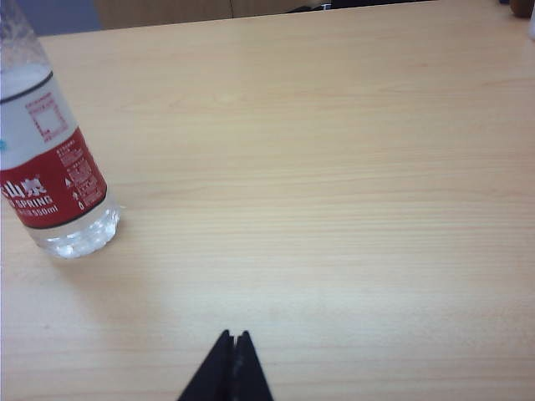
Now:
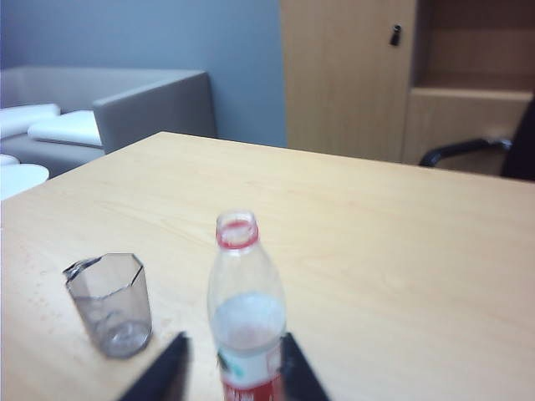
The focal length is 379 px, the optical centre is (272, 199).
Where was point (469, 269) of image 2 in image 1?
[296, 73]
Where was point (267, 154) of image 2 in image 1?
[73, 38]
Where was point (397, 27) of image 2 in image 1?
out of view
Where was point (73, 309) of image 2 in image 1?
out of view
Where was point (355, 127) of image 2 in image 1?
[184, 20]
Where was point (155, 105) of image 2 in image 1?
out of view
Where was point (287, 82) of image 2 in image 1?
out of view
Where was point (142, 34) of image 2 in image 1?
out of view
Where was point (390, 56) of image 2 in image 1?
out of view
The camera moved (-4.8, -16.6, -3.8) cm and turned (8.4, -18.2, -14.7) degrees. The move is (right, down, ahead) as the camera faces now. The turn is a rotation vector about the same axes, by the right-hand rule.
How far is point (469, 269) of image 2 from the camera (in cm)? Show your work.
Match in image 1: (296, 73)
Lens distortion: small
Corrected for the turn = (296, 73) rotated by (-8.4, 18.2, 14.7) degrees = (446, 151)
Parallax in y = 151 - 269 = -118 px
Pixels from centre = 151 - 199 = -48 px
Depth = (focal length * move down - pixels from centre * move ahead) / parallax = (379 * (-16.6) - (-48) * (-3.8)) / (-118) = (-6291.4 - 182.4) / (-118) = -6473.8 / (-118) = 54.9 cm
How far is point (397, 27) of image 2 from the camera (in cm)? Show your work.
Match in image 1: out of view, so can't triangulate
Estimated depth ≈ 138.8 cm
